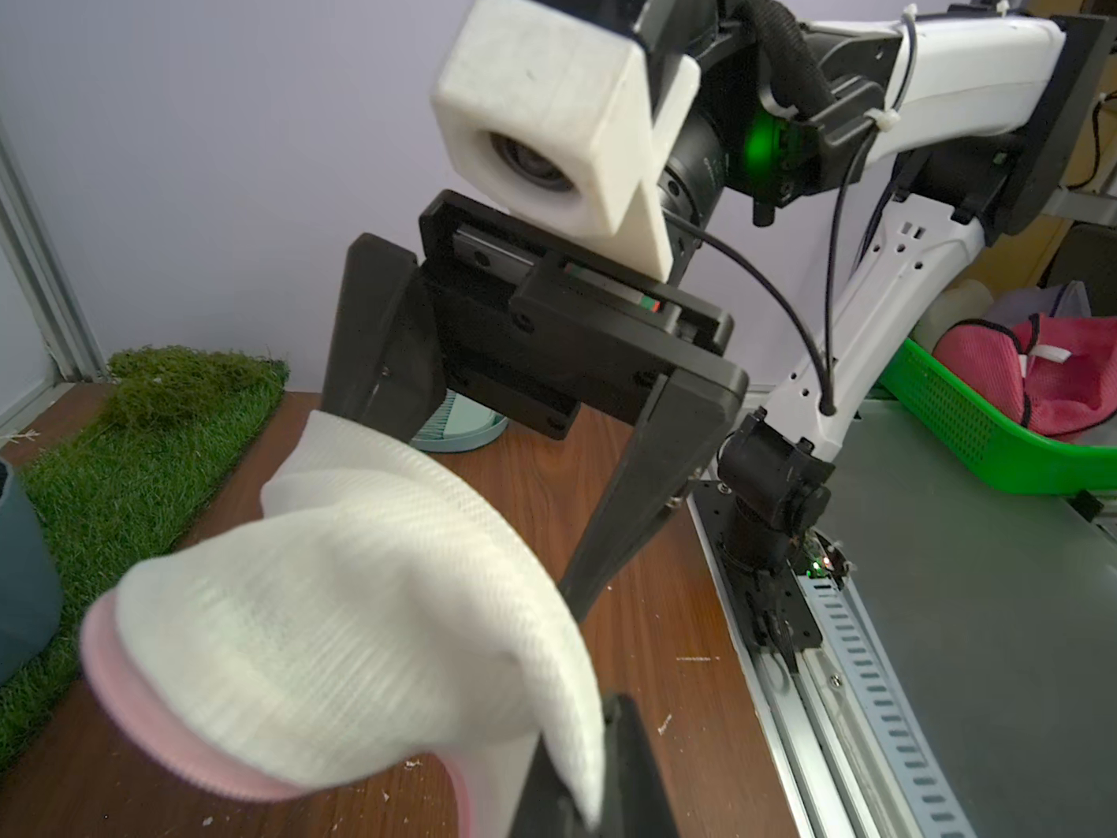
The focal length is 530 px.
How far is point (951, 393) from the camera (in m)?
0.68
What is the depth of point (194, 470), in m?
0.52
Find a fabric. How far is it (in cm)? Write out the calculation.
Location: (432, 612)
Edges: (123, 579), (586, 653)
Apparent span = √((586 − 123)² + (653 − 579)²) = 469 px
Actual span ≈ 7.2 cm
Distance from the camera = focal length × actual span ÷ apparent span = 530 × 7.2 ÷ 469 = 8.1 cm
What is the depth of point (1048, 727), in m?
0.43
